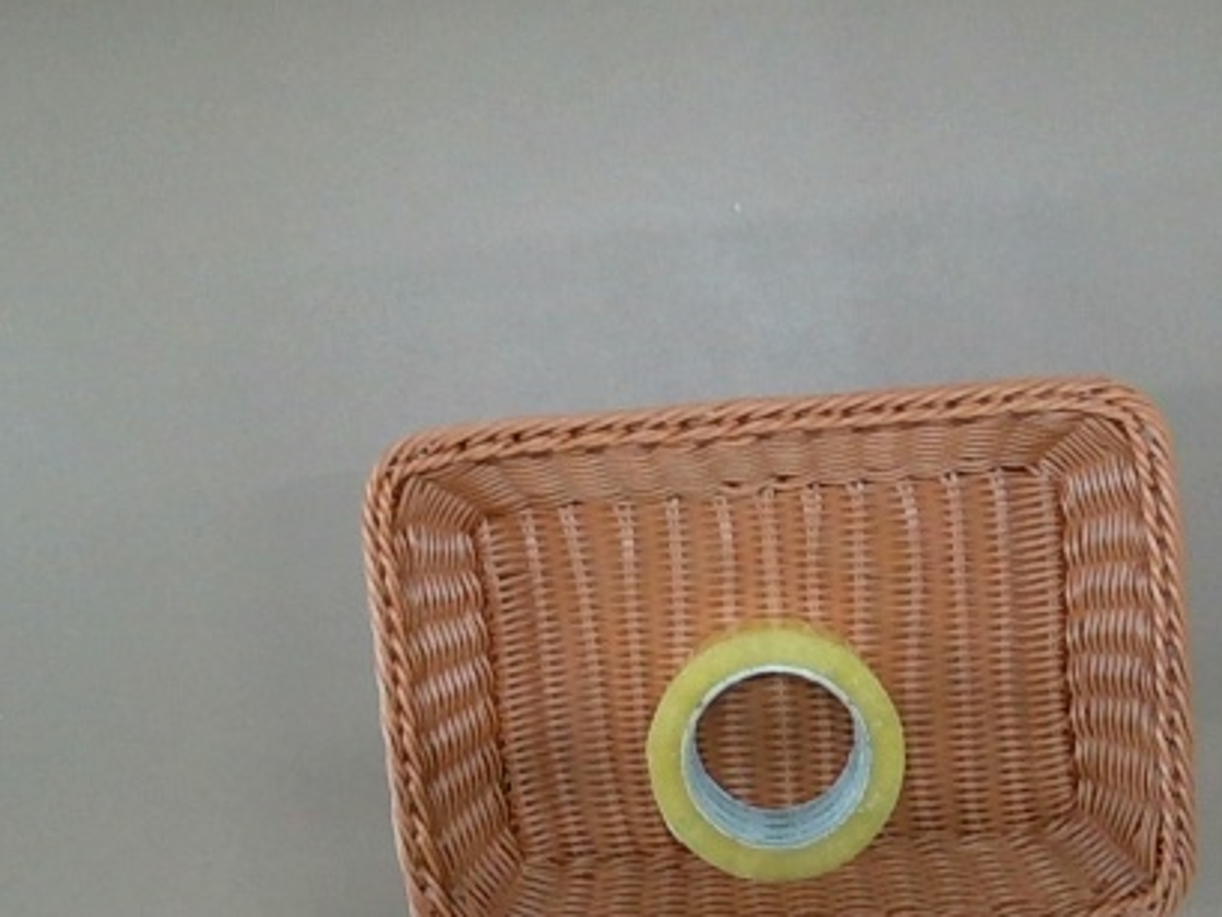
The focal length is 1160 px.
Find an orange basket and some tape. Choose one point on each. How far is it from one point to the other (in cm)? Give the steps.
Orange basket: at (434, 742), depth: about 49.8 cm
Tape: at (781, 754), depth: about 55.0 cm
Difference in the image plane: about 15.2 cm
Depth difference = 55.0 - 49.8 = 5.2 cm
Straight-line distance = sqrt(difference in the image plane^2 + depth difference^2) = sqrt(15.2^2 + 5.2^2) = 16.1 cm
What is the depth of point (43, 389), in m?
0.550
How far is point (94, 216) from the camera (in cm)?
54.1
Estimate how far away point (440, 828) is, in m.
0.501
